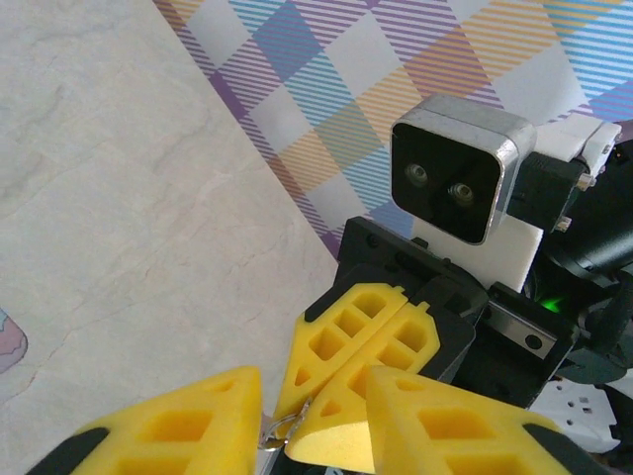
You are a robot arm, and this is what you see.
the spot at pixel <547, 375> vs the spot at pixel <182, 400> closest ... The spot at pixel <182, 400>.
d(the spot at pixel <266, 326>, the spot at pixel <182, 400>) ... 0.45 meters.
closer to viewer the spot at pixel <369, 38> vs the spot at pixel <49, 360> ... The spot at pixel <49, 360>.
